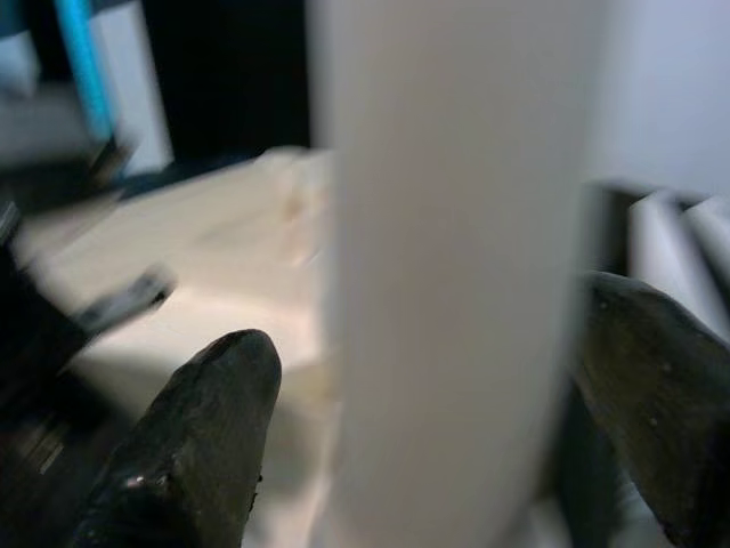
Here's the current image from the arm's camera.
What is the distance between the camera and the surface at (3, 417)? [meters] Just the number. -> 0.115
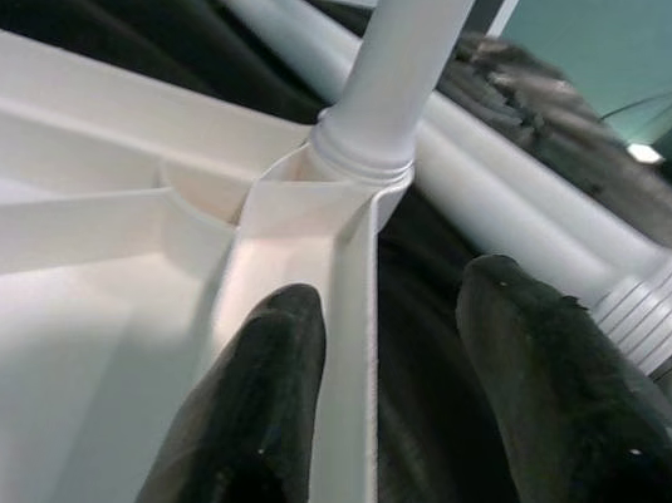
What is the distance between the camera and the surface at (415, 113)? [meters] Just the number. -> 0.195
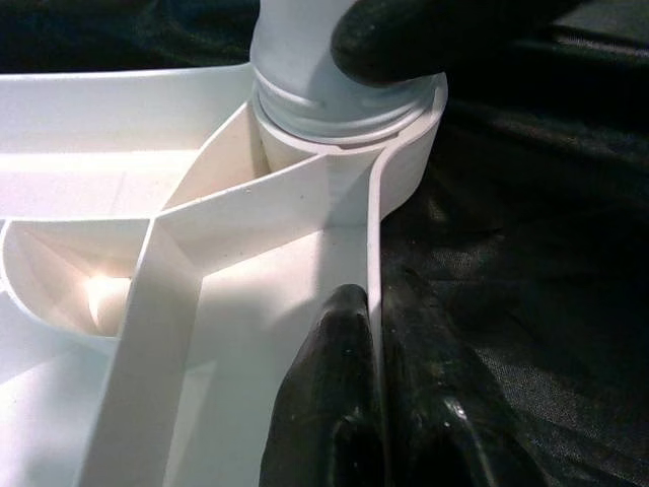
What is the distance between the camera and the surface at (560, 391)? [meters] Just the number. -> 0.104
